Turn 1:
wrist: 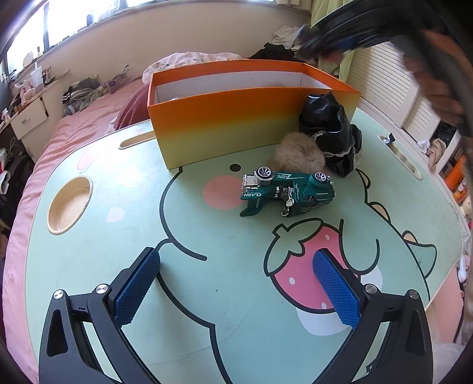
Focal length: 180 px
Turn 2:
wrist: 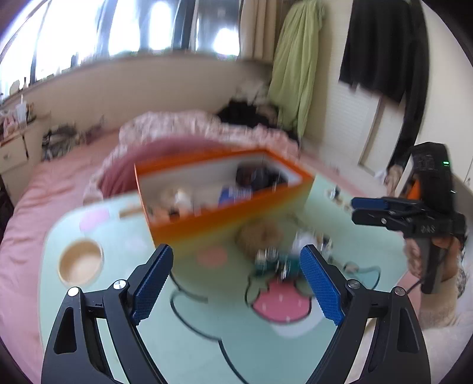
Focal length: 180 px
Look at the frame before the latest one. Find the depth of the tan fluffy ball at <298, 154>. About 5.2 inches.
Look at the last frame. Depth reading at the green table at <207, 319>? That's 5.6 inches.
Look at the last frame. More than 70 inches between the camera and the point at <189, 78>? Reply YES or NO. NO
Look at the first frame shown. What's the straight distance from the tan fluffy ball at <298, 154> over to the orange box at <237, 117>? 2.4 inches
